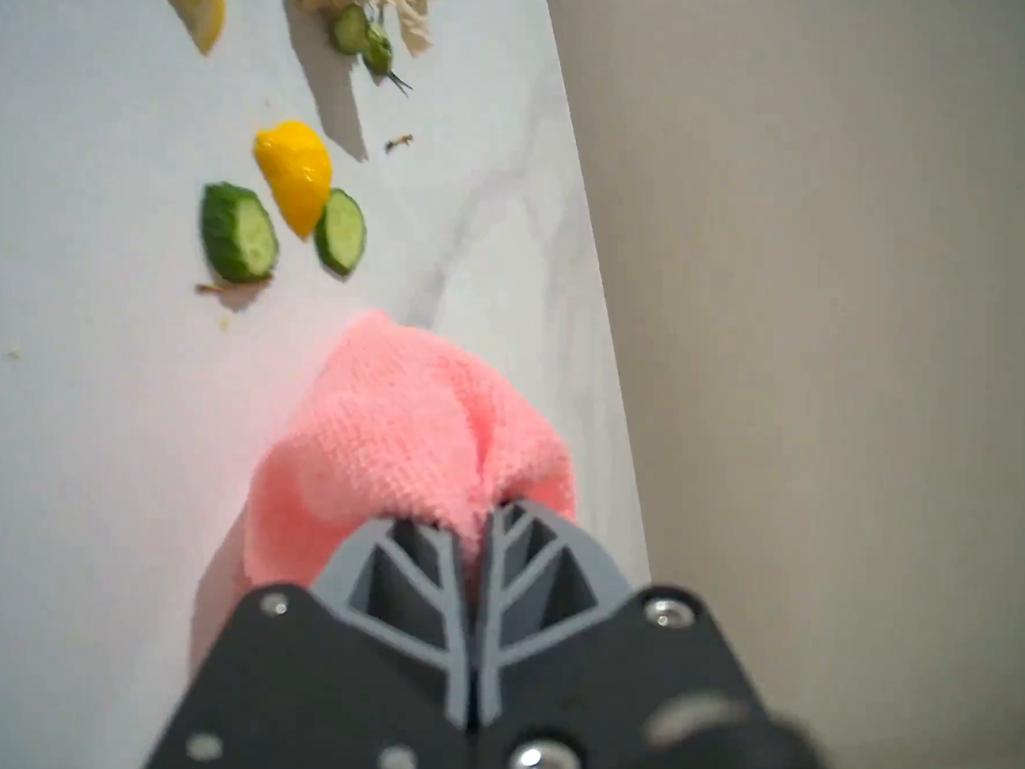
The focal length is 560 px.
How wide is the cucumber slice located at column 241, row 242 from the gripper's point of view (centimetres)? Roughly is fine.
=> Roughly 2 centimetres.
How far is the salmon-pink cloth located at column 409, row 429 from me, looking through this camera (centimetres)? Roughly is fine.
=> Close to 11 centimetres.
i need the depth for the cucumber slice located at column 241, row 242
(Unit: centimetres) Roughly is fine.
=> Maybe 15 centimetres.
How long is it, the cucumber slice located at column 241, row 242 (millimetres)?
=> About 28 millimetres.
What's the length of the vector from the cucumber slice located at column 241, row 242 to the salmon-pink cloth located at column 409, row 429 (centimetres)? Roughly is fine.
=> Estimated: 8 centimetres.
